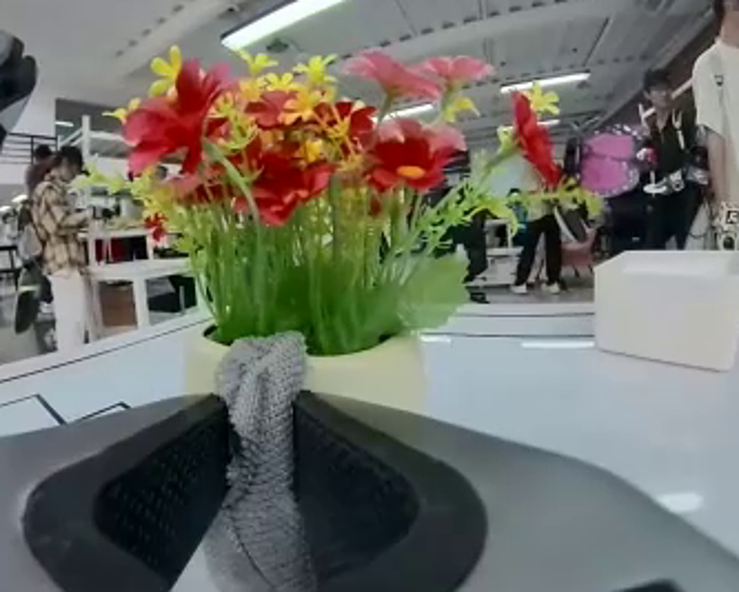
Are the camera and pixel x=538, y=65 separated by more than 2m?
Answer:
Yes.
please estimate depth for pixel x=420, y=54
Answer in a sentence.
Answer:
Pixel x=420, y=54 lies at roughly 3.34m from the camera.
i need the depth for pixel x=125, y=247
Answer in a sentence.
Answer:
The camera sees pixel x=125, y=247 at a depth of 3.05m.
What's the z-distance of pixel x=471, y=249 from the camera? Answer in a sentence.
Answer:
From where the picture was taken, pixel x=471, y=249 is about 3.11m away.
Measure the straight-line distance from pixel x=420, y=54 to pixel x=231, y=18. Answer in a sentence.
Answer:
Measured in 3D, the distance from pixel x=420, y=54 to pixel x=231, y=18 is 2.17m.
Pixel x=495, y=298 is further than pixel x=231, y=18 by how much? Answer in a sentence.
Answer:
The depth offset of pixel x=495, y=298 relative to pixel x=231, y=18 is 1.45m.
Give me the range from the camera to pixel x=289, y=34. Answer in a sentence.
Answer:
The range from the camera to pixel x=289, y=34 is 2.76m.
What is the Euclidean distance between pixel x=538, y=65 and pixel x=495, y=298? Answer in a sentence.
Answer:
Measured point to point, pixel x=538, y=65 and pixel x=495, y=298 are 3.56m apart.
